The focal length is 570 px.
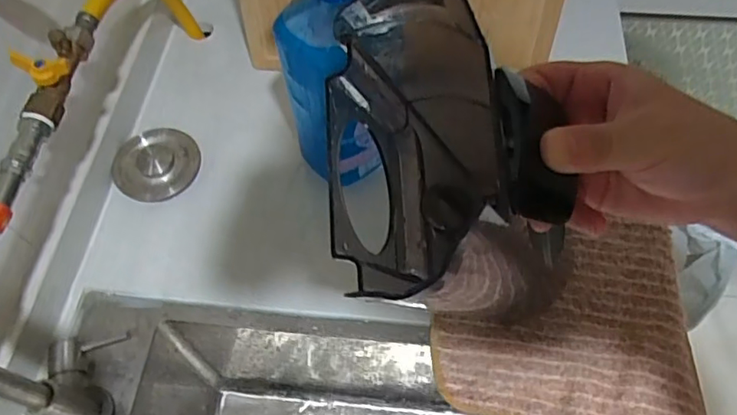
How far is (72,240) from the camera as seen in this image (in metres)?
0.530

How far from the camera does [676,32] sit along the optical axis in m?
0.774

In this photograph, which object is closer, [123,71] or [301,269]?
[301,269]

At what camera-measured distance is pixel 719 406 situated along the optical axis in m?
1.158

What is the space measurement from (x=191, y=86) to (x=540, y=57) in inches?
14.90

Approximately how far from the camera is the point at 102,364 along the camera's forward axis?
48.3cm

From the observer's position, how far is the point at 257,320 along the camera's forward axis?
49.7cm

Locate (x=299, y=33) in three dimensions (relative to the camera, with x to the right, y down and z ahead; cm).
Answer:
(-5.0, -12.5, 41.0)

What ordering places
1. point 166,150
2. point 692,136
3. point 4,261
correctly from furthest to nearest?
point 166,150, point 4,261, point 692,136

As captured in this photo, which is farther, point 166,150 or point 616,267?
point 166,150

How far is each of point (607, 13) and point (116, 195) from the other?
2.015 feet

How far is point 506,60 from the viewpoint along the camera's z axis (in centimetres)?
60.3

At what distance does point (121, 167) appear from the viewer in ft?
1.786

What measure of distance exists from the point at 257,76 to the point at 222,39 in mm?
74

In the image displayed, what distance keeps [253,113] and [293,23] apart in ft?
0.665

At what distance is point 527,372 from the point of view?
0.469m

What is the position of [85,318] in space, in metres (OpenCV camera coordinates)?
(-0.245, 0.096, 0.496)

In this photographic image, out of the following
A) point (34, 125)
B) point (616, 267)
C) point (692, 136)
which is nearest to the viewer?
point (692, 136)

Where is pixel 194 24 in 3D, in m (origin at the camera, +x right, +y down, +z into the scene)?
(-0.192, -0.202, 0.633)

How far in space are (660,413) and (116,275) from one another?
465 millimetres

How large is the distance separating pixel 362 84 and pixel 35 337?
361 millimetres

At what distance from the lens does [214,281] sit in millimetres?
511

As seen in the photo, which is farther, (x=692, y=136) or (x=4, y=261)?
(x=4, y=261)
